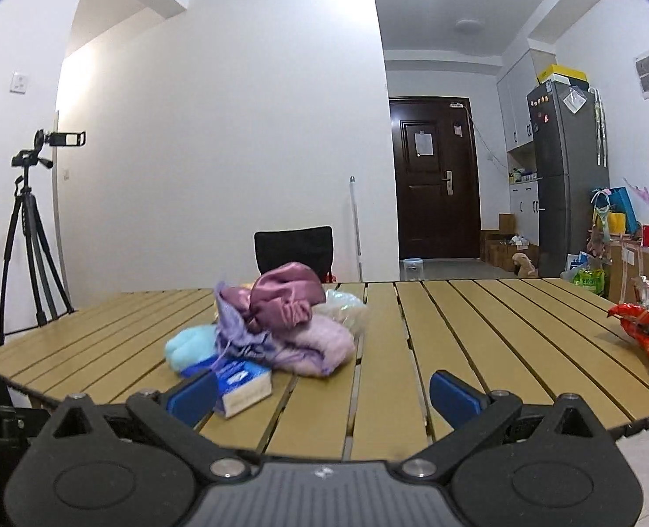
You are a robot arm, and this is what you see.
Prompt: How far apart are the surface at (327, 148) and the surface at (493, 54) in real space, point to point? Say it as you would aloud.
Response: Eleven feet.

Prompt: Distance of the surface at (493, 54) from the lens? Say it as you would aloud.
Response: Eleven feet.

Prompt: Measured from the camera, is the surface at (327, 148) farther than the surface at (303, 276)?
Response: Yep.

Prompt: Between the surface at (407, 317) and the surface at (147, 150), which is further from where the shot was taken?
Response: The surface at (147, 150).

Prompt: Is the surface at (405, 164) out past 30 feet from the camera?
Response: Nope.

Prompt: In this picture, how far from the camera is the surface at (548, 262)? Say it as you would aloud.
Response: Eight feet.

